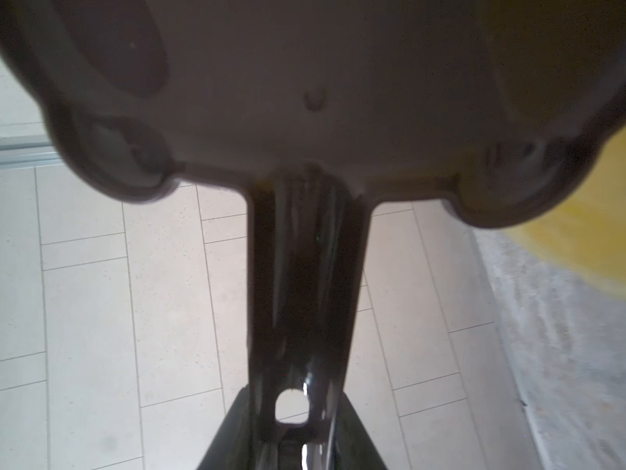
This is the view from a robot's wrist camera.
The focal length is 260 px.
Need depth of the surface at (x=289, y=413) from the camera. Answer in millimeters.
70 mm
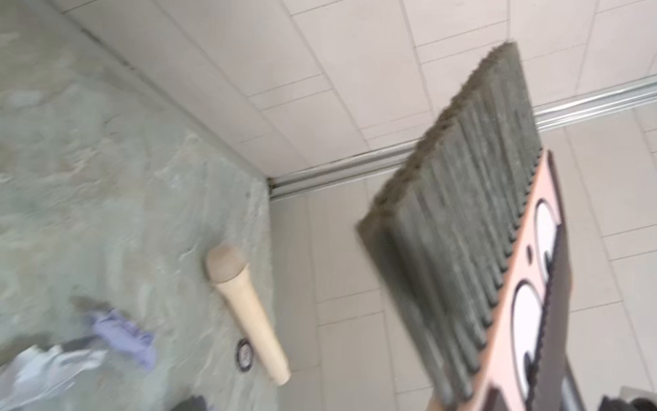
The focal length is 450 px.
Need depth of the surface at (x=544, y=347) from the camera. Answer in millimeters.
158 mm
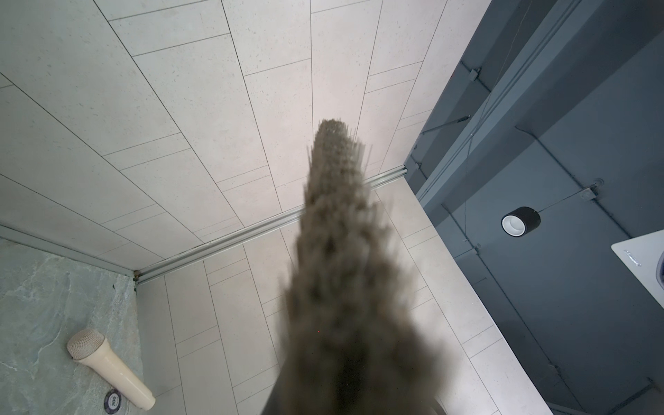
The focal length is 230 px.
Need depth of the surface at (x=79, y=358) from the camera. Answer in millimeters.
411 mm
